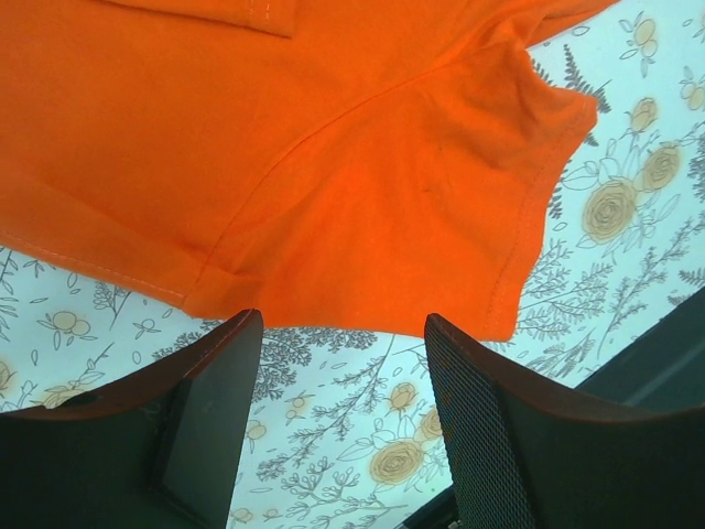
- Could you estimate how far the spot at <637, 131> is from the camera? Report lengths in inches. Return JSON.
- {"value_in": 9.9}
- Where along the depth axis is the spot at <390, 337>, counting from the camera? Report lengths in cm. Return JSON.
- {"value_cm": 25.7}
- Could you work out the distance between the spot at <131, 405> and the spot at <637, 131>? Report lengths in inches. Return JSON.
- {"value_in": 11.5}
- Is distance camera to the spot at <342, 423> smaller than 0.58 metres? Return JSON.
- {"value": true}
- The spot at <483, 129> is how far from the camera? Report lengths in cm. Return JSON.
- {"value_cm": 21.7}
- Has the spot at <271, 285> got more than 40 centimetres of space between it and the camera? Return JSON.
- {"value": false}
